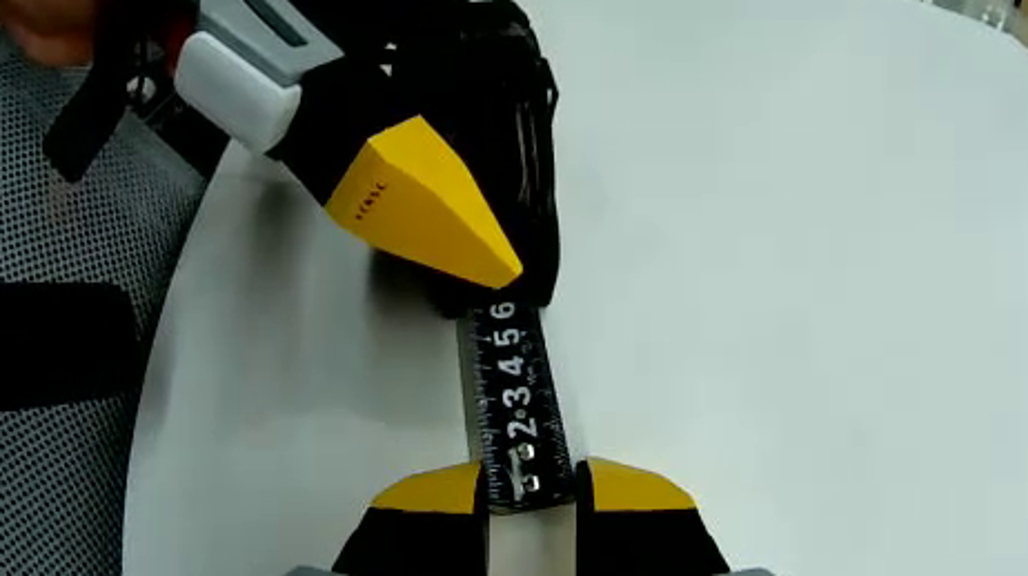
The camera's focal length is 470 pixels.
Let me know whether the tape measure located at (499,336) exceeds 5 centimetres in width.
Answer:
nope
